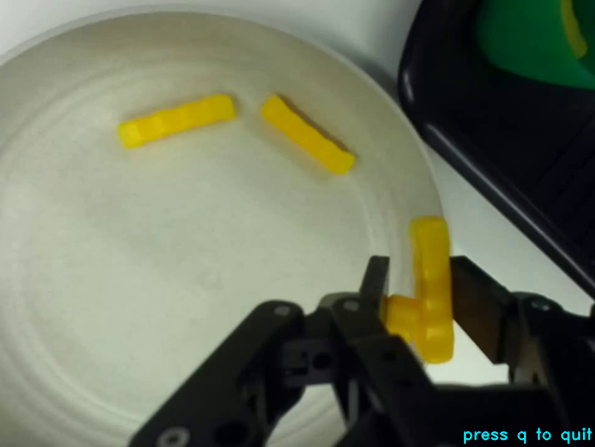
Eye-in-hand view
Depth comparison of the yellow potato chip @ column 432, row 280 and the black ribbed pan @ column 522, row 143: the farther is the black ribbed pan.
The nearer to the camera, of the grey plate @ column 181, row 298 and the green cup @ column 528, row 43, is the green cup.
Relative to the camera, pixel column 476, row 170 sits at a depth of 23.3 cm.
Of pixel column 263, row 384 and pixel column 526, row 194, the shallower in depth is pixel column 263, row 384.
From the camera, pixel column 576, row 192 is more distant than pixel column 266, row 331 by 15.5 cm.
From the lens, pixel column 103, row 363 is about 24.3 cm away.
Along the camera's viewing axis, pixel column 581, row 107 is 25.8 cm out.
